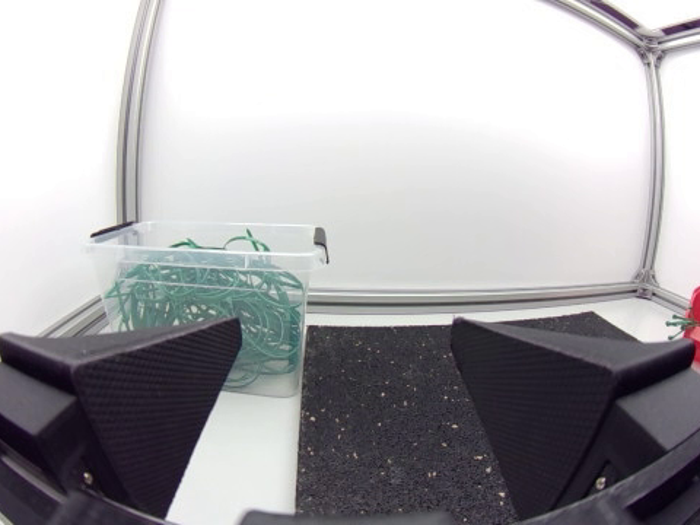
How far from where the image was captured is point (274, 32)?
0.511m

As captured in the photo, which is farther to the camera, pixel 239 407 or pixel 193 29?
pixel 193 29

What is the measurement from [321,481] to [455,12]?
0.797 m

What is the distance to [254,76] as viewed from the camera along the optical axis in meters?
0.533

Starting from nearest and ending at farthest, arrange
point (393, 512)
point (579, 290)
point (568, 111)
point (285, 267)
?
point (393, 512)
point (285, 267)
point (568, 111)
point (579, 290)

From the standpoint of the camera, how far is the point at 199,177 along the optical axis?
0.575 meters

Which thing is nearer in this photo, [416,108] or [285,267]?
[285,267]

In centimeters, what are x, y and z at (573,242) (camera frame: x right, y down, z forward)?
(55.3, -3.8, 68.3)

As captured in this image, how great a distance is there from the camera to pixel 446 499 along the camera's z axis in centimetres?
20.9

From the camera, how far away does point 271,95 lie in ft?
1.795

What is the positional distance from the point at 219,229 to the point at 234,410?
0.252 meters

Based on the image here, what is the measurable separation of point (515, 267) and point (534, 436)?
28.13 inches

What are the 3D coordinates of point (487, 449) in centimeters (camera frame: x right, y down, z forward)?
(13.1, 18.2, 26.1)

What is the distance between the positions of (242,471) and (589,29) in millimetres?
1121

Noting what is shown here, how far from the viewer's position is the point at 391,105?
57.1 centimetres

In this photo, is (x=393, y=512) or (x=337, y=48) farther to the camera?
(x=337, y=48)

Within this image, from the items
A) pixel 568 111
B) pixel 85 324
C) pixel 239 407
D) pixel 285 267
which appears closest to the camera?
pixel 285 267

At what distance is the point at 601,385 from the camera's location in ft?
0.119

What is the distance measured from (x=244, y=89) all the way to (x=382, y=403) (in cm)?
56.8

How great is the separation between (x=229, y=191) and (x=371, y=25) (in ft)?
1.407

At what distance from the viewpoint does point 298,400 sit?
356 mm

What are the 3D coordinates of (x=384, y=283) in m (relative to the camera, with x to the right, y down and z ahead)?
(0.069, 0.043, 0.661)

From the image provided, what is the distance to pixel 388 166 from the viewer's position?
60.2 centimetres
